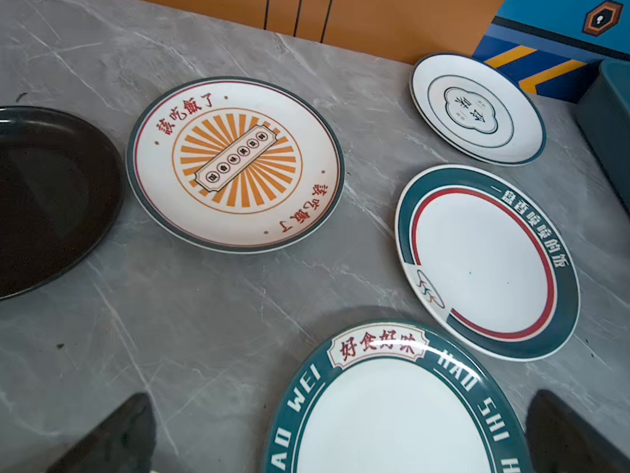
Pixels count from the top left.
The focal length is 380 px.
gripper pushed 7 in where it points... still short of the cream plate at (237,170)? yes
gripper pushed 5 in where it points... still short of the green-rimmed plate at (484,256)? yes
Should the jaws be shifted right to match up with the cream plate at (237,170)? no
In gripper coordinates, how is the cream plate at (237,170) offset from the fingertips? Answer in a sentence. Shift 3.7 in to the left, 1.8 in down and 9.7 in forward.
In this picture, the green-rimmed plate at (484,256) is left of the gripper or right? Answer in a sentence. The green-rimmed plate at (484,256) is positioned to the gripper's right.
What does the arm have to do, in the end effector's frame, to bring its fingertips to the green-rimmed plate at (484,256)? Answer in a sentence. Move 5.3 in to the right, 5.0 in down and 9.5 in forward.
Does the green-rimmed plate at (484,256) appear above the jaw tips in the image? Yes.
